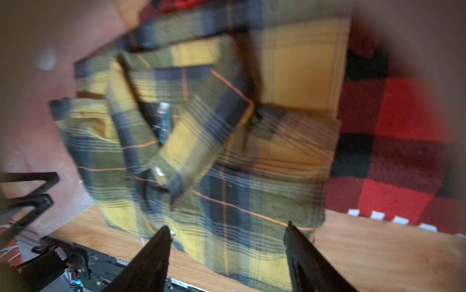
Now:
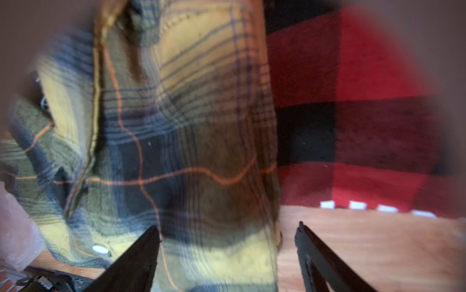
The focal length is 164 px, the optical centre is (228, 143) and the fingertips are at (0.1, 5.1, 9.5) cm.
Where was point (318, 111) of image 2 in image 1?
[360, 140]
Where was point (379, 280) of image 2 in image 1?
[386, 286]
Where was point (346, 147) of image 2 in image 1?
[376, 168]
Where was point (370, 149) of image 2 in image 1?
[394, 171]
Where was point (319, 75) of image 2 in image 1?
[364, 116]
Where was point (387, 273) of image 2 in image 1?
[395, 280]
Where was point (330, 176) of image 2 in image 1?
[359, 189]
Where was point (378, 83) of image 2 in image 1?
[406, 127]
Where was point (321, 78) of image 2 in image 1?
[365, 118]
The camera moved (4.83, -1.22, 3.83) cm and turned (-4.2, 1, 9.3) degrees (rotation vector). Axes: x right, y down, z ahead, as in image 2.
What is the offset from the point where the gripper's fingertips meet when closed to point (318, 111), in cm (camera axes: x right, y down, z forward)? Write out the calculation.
Same point in image 1: (360, 140)
Lens distortion: small
Without the rotation = (360, 140) rotated by (4.2, -1, -9.3) degrees = (353, 107)
Shift in x = 353 − 318 = 35 px
Pixels from centre = 353 − 228 = 125 px
Depth = (focal length × move right − pixels from centre × move ahead) / shift = (164 × 4.83 − 125 × 3.83) / 35 = (792.12 − 478.75) / 35 = 313.37 / 35 = 9.0 cm
Right of the camera = (x − centre x) × depth / focal length = (318 − 228) × 9.0 / 164 = 4.9 cm
Down from the camera = (y − centre y) × depth / focal length = (111 − 143) × 9.0 / 164 = -1.8 cm
Offset = (right, down, depth) − fingertips = (4.9, -1.8, 9.0) − (0.1, 5.1, 9.5) = (4.8, -6.9, -0.5) cm
Is that point where the fingertips would close? no
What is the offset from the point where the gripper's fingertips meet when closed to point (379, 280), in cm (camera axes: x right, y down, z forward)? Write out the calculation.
Same point in image 1: (386, 286)
Lens distortion: small
Without the rotation = (386, 286) rotated by (4.2, -1, -9.3) degrees = (391, 239)
Shift in y = 239 − 280 = -41 px
Pixels from centre = 239 − 143 = 96 px
Depth = (focal length × move down − pixels from centre × move ahead) / shift = (164 × (-1.22) − 96 × 3.83) / (-41) = (-200.08 − 367.68) / (-41) = -567.76 / (-41) = 13.8 cm
Right of the camera ≈ 12.8 cm
Down from the camera ≈ 10.8 cm
Offset = (right, down, depth) − fingertips = (12.8, 10.8, 13.8) − (0.1, 5.1, 9.5) = (12.7, 5.7, 4.3) cm
Is that point where the fingertips would close? no
